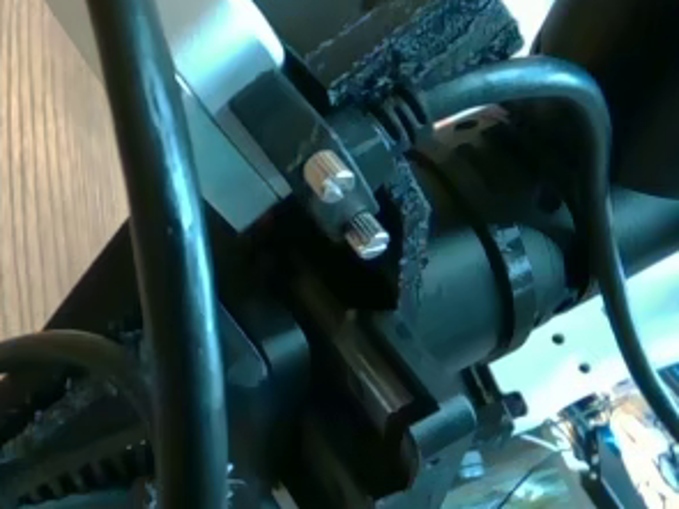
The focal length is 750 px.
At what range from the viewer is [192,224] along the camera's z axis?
0.220 ft

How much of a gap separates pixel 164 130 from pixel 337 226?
0.196 feet

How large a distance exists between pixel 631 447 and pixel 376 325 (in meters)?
1.965

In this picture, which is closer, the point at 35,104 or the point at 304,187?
the point at 304,187

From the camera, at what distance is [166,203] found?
0.065 m

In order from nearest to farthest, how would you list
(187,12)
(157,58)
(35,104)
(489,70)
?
(157,58) → (187,12) → (489,70) → (35,104)

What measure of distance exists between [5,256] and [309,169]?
32.0 cm

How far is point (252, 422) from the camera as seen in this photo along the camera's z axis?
5.90 inches

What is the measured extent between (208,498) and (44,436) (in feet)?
0.304

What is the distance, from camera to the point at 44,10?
1.757 feet

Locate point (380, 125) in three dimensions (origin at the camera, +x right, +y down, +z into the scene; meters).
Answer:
(0.006, -0.020, 0.121)

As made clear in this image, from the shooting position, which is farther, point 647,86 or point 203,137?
point 647,86

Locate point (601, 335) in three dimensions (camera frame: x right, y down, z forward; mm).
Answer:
(127, 40, 400)

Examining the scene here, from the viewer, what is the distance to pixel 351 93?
0.116 metres

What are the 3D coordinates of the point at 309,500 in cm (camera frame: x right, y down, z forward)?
(-0.7, 5.3, 16.3)

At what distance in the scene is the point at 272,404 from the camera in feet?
0.493

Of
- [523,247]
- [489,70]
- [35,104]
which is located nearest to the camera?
[489,70]

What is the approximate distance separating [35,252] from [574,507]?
1.255 m

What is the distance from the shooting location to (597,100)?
0.148 meters

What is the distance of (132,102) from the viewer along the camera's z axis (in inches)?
2.53

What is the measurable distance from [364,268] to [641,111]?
0.198 feet

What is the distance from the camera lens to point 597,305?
40.2 cm

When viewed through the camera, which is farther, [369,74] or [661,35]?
[661,35]
